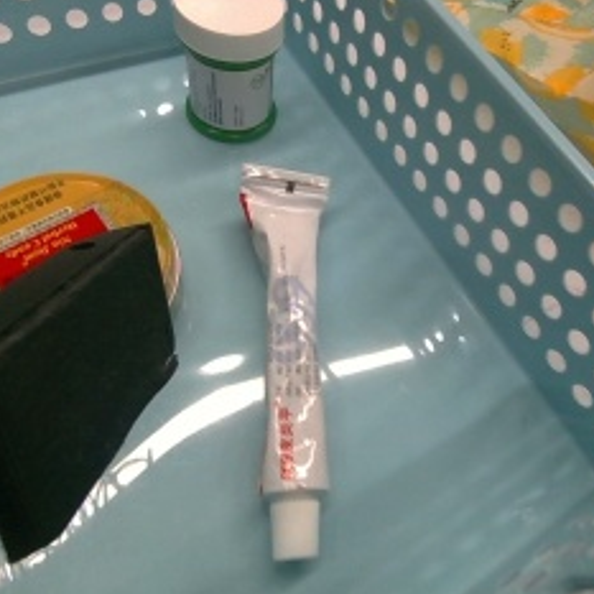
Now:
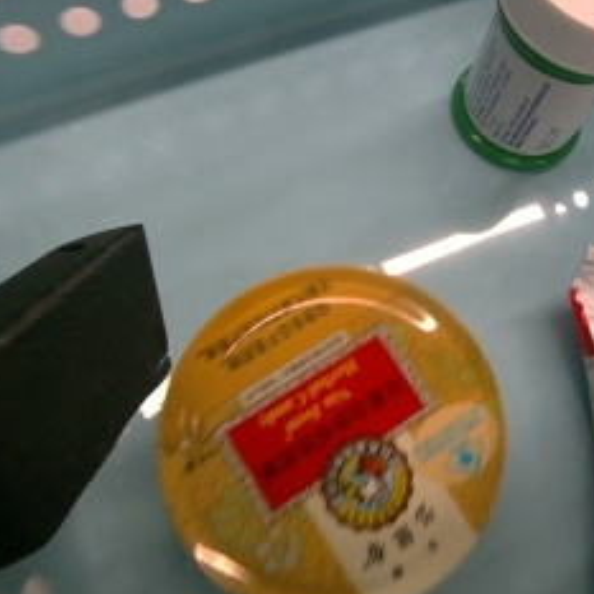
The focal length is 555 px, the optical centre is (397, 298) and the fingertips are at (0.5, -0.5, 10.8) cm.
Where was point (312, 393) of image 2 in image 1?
[44, 240]
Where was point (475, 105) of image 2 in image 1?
[193, 101]
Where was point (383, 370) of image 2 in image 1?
[94, 227]
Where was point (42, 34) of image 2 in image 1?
out of view
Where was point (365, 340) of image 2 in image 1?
[84, 211]
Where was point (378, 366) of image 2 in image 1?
[91, 224]
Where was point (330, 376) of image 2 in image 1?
[57, 230]
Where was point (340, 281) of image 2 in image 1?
[71, 180]
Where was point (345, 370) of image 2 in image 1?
[68, 227]
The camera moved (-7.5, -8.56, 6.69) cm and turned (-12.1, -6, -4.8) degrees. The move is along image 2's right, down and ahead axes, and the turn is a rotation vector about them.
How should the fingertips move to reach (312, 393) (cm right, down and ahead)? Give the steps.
Same point in image 1: (44, 240)
Lens distortion: small
With the camera's turn undone = (44, 240) rotated by (12.1, 6, 4.8) degrees = (117, 97)
Parallax in y = 97 - 393 = -296 px
Pixels from centre = 97 - 298 = -201 px
Depth = (focal length * move down - pixels from centre * move ahead) / parallax = (555 * (-8.56) - (-201) * 6.69) / (-296) = (-4750.8 - (-1344.69)) / (-296) = -3406.11 / (-296) = 11.5 cm
Right of the camera = (x - centre x) * depth / focal length = (312 - 397) * 11.5 / 555 = -1.8 cm
Down from the camera = (y - centre y) * depth / focal length = (393 - 298) * 11.5 / 555 = 2.0 cm
Offset = (right, down, depth) - fingertips = (-1.8, 2.0, 11.5) - (0.5, -0.5, 10.8) = (-2.3, 2.5, 0.7) cm
Would closing now pinch that exact spot? no
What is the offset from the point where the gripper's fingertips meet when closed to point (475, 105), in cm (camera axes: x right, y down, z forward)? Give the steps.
Same point in image 1: (193, 101)
Lens distortion: small
With the camera's turn undone = (193, 101) rotated by (12.1, 6, 4.8) degrees = (262, -51)
Parallax in x = 262 - 475 = -213 px
Pixels from centre = 262 - 397 = -135 px
Depth = (focal length * move right - pixels from centre * move ahead) / parallax = (555 * (-7.5) - (-135) * 6.69) / (-213) = (-4162.5 - (-903.15)) / (-213) = -3259.35 / (-213) = 15.3 cm
Right of the camera = (x - centre x) * depth / focal length = (475 - 397) * 15.3 / 555 = 2.2 cm
Down from the camera = (y - centre y) * depth / focal length = (105 - 298) * 15.3 / 555 = -5.3 cm
Offset = (right, down, depth) - fingertips = (2.2, -5.3, 15.3) - (0.5, -0.5, 10.8) = (1.7, -4.8, 4.5) cm
Would closing now pinch that exact spot? no
